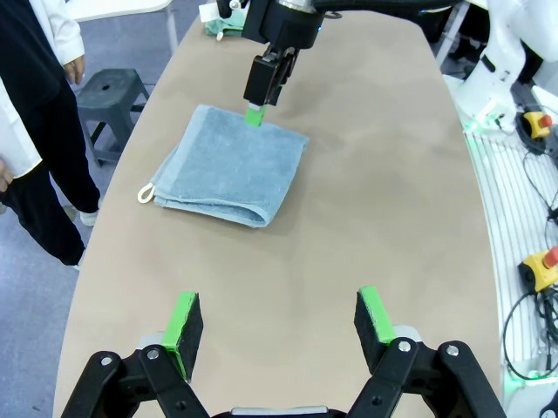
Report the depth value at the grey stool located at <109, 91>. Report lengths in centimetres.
118.0 cm
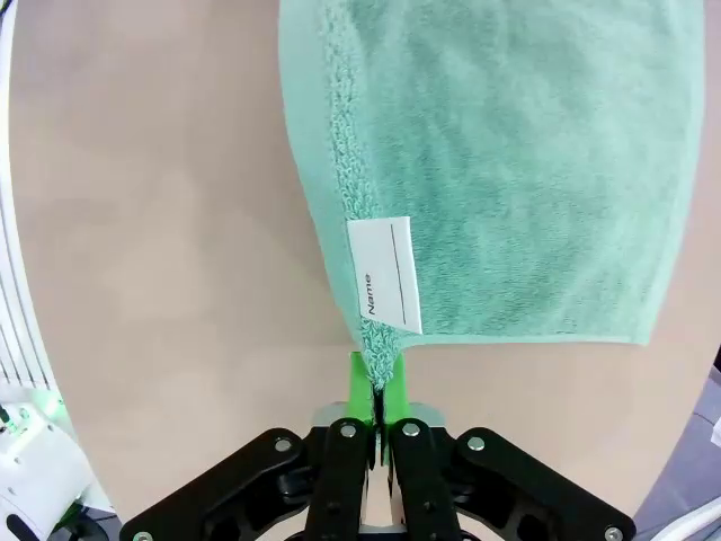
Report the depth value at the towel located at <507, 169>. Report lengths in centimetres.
21.9 cm
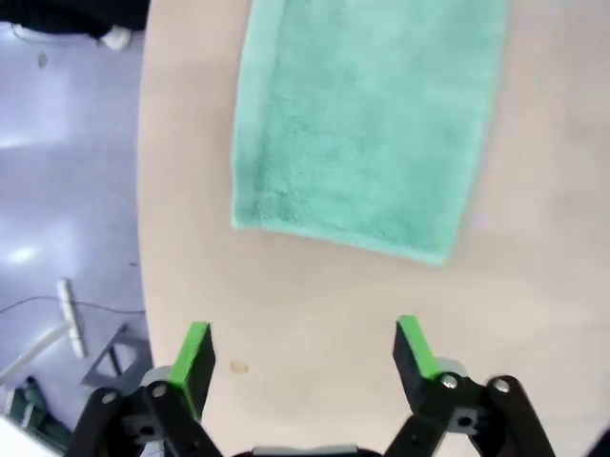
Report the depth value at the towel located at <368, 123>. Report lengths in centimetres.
23.4 cm
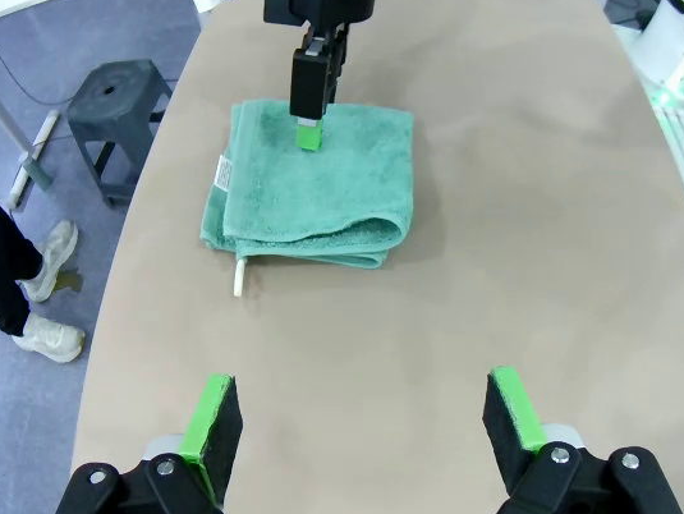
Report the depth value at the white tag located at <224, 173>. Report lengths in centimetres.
44.0 cm
